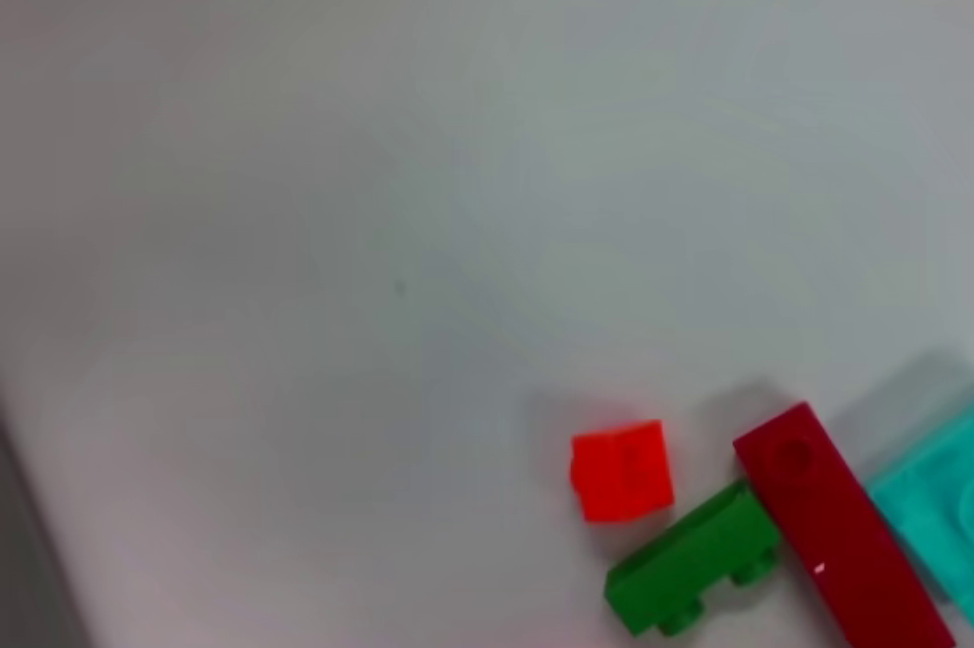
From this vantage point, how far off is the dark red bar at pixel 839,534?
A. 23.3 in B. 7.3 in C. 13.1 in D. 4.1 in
B
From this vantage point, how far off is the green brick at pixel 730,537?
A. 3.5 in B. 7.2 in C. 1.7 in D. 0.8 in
B
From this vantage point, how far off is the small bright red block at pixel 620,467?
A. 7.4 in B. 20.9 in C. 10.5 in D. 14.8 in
A
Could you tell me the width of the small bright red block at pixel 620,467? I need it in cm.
1.7 cm
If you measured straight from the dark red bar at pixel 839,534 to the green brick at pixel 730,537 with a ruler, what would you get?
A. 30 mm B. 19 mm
B
